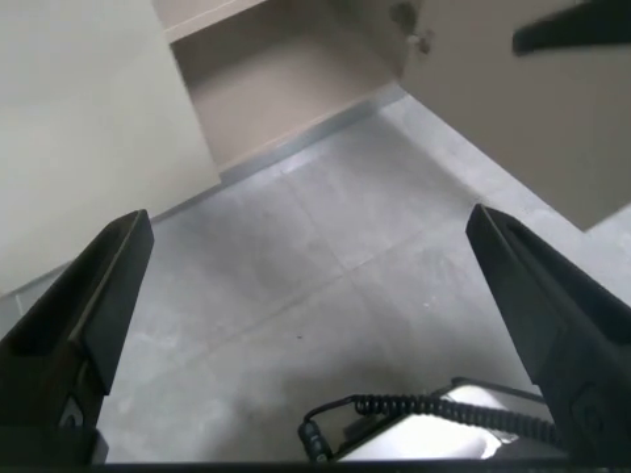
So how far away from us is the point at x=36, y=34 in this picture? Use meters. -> The camera is 0.333 meters from the point at x=36, y=34.
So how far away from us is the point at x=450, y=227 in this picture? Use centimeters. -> It's 81.7 centimeters away.
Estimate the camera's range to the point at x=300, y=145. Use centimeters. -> I'd say 84.9 centimeters.
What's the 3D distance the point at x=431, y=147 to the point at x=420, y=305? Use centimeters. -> About 31.8 centimeters, straight-line.
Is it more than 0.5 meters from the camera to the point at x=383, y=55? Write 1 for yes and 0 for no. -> 1
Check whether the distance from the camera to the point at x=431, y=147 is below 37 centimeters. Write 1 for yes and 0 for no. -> 0
